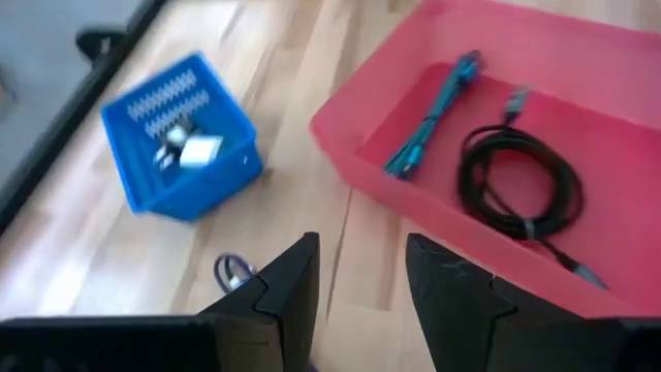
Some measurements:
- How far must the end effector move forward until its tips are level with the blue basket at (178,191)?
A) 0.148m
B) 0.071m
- A
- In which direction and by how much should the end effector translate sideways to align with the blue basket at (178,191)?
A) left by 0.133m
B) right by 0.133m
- A
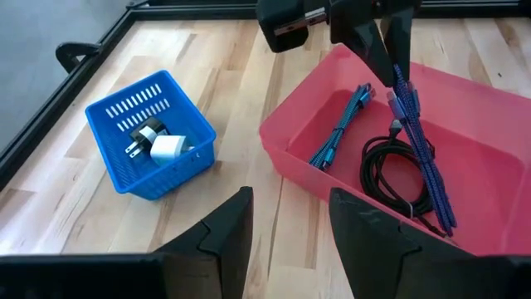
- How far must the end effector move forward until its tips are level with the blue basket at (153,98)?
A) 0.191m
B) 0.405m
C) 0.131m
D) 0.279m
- D
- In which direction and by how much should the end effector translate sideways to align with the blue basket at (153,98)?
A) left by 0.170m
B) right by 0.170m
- A
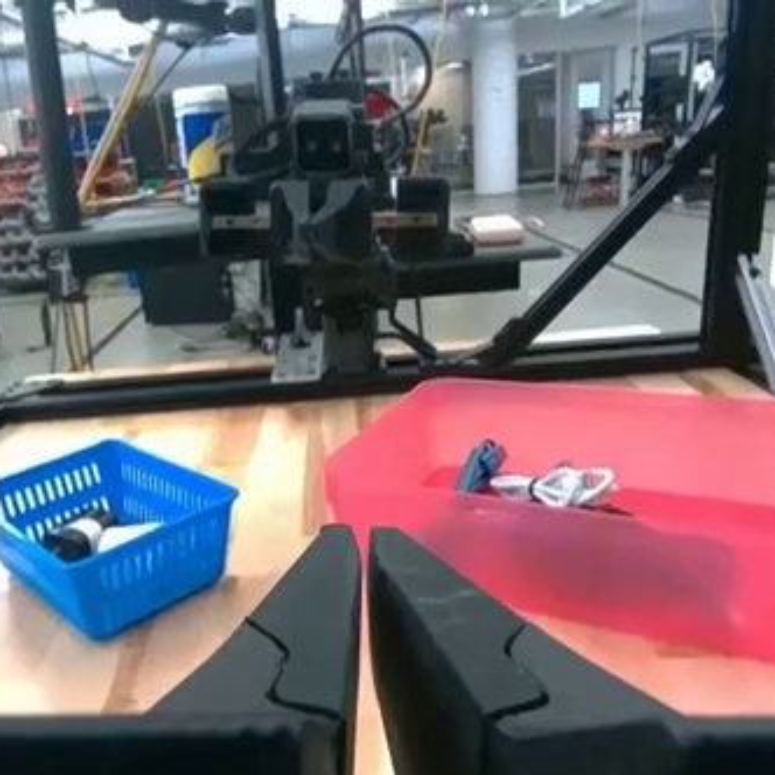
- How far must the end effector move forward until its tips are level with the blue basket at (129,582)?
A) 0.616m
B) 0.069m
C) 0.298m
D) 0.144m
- C
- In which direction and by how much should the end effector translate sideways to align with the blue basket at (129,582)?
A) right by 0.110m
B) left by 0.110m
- B
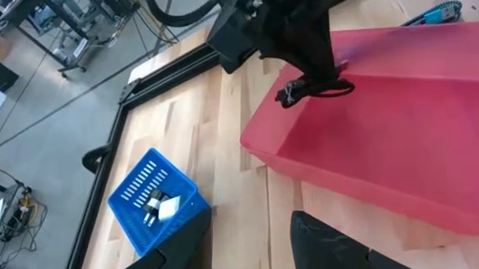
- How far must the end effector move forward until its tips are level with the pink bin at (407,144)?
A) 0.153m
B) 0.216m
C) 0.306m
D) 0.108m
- B
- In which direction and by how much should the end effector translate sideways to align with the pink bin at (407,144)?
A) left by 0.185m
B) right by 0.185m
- B
